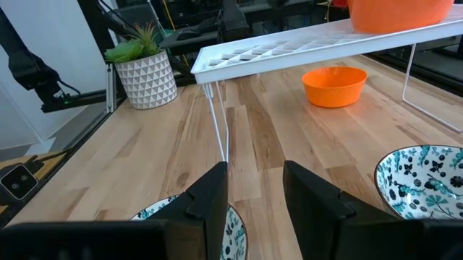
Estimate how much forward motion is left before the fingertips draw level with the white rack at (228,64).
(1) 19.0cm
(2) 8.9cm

(1) 19.0cm

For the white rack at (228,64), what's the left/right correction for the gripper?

left: 1.8cm

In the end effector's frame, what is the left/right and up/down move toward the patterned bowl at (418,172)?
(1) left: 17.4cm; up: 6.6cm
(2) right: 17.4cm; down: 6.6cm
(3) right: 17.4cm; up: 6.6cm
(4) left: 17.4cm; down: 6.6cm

(2) right: 17.4cm; down: 6.6cm

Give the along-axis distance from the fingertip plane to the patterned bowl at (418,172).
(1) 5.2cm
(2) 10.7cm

(2) 10.7cm

